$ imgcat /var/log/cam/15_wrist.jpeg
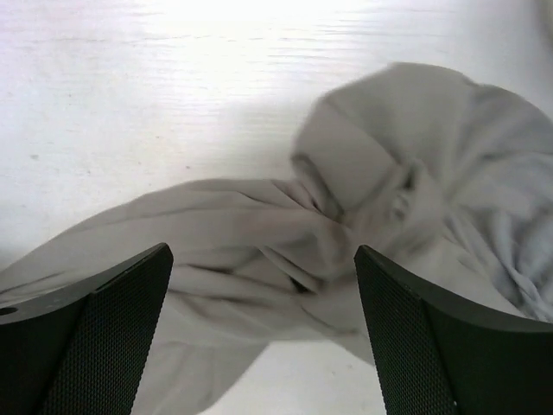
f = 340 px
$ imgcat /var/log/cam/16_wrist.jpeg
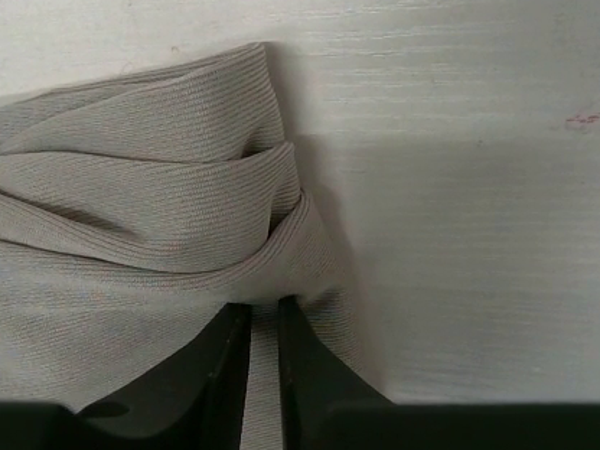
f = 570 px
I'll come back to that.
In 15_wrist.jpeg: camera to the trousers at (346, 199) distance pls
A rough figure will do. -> 250 millimeters.
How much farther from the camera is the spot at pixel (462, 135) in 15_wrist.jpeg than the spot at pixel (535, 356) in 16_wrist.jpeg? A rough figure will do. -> 99 millimeters.
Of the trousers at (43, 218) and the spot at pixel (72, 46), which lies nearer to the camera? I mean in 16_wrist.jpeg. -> The spot at pixel (72, 46).
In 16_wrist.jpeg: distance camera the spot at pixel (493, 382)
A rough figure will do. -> 145 millimeters.
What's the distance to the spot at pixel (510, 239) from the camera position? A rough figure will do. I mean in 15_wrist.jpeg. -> 261 millimeters.
